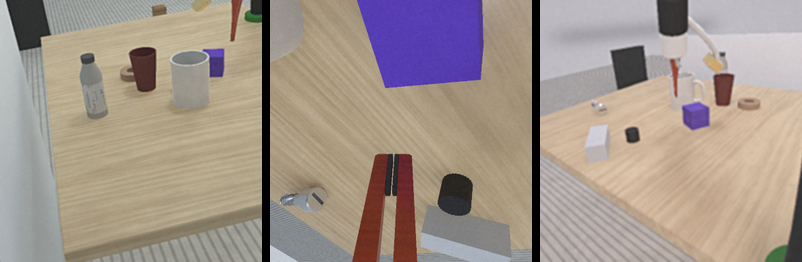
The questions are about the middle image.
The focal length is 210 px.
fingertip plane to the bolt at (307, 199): 99 millimeters
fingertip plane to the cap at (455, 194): 44 millimeters
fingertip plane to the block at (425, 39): 33 millimeters
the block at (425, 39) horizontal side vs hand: right
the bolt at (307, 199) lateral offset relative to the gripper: 147 millimeters left
